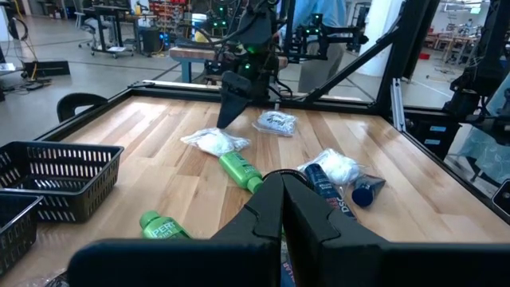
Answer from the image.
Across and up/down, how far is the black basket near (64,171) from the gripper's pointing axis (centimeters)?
28.9 cm left / 10.6 cm down
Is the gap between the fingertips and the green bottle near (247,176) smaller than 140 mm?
no
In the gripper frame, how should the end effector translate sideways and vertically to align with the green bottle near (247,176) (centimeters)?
2.5 cm left / 11.6 cm down
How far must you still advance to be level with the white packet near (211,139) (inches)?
14.5 in
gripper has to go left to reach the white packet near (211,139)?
yes
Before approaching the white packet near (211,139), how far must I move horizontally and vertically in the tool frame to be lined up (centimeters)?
9.7 cm left / 10.1 cm down
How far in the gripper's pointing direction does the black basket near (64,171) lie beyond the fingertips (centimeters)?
23.8 cm
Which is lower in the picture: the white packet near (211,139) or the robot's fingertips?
the robot's fingertips
